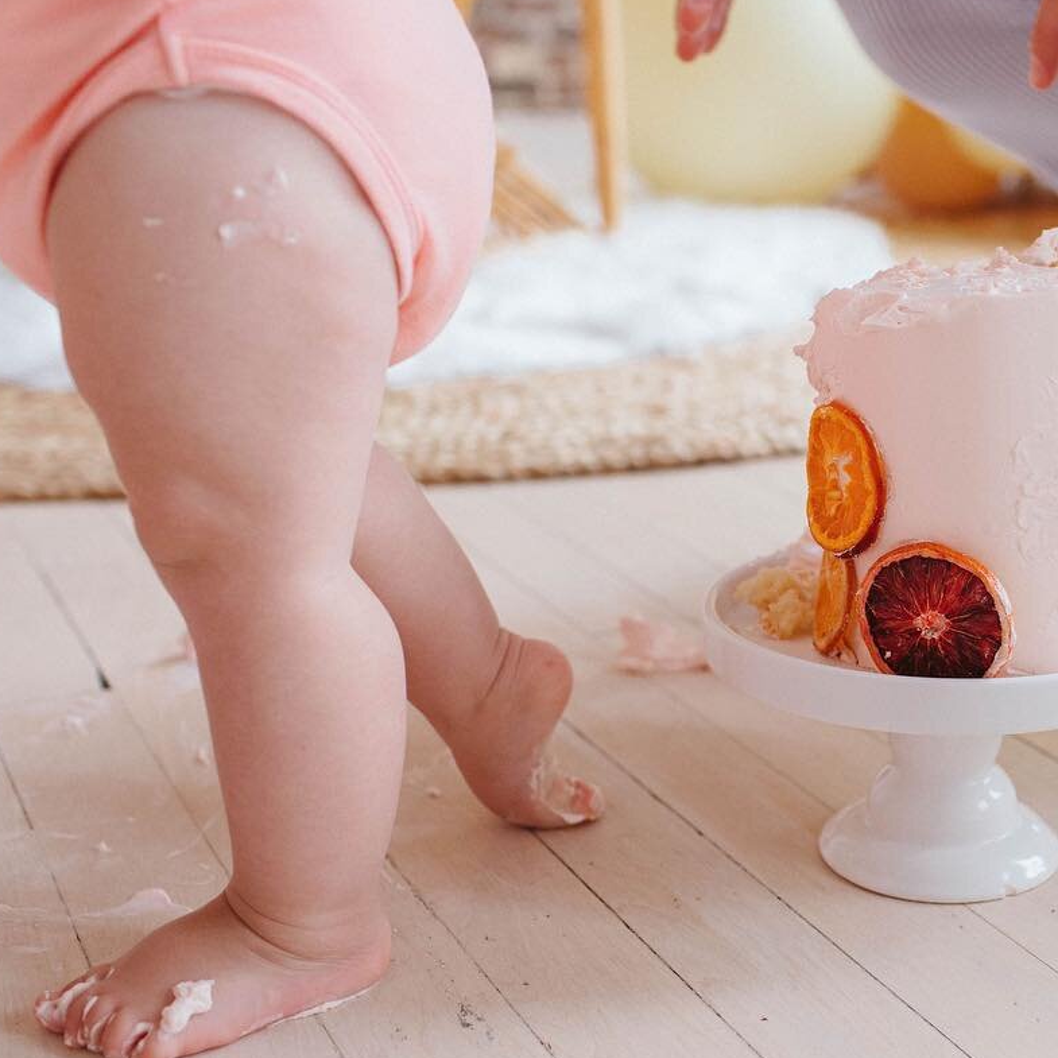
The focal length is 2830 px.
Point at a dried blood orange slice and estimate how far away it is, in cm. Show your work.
Position in the image: (934, 615)
Edges: (860, 585), (1011, 646)
Size in the image = √((1011 − 860)² + (646 − 585)²) = 163 px
True size ≈ 6.2 cm
Depth = focal length × true size / size in the image = 2830 × 6.2 / 163 = 107.6 cm
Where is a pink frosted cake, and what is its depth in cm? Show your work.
Position in the image: (989, 462)
Edges: (962, 677), (1049, 231)
Size in the image = √((1049 − 962)² + (677 − 231)²) = 454 px
True size ≈ 17.2 cm
Depth = focal length × true size / size in the image = 2830 × 17.2 / 454 = 107.2 cm
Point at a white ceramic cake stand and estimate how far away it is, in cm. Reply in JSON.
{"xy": [934, 752], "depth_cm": 112.8}
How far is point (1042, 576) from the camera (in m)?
1.077
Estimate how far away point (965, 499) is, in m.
1.068
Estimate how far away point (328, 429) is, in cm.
98.3
